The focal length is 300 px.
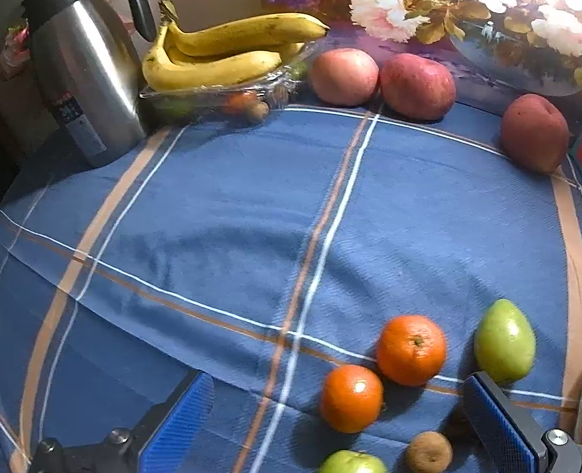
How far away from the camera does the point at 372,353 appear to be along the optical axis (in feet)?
0.533

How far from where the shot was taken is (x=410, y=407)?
14.1 cm

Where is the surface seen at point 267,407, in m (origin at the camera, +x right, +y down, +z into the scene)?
(-0.017, 0.098, 0.154)

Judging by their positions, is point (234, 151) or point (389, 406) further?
point (234, 151)

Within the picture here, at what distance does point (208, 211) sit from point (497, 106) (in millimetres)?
338

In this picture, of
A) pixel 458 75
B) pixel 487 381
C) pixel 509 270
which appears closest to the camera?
pixel 487 381

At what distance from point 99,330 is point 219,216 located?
0.137m

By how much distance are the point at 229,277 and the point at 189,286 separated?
0.031m

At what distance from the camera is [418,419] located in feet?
0.447

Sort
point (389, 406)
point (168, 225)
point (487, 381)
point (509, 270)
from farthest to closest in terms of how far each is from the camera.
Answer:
point (168, 225), point (509, 270), point (389, 406), point (487, 381)

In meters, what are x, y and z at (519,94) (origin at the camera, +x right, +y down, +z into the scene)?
(0.252, -0.182, 0.247)

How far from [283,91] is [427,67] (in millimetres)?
143

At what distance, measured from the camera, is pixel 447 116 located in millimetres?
279

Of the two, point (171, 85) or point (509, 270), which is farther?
point (171, 85)

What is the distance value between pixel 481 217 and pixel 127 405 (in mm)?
298

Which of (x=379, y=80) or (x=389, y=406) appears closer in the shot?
(x=389, y=406)

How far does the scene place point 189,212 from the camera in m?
0.244

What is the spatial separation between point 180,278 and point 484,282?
217mm

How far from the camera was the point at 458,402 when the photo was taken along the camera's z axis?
13.6cm

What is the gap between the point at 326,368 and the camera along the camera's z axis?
161mm

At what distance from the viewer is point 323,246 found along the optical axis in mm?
206

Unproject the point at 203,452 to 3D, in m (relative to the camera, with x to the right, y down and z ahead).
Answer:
(-0.059, 0.127, 0.142)

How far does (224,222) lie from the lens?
23.0 cm
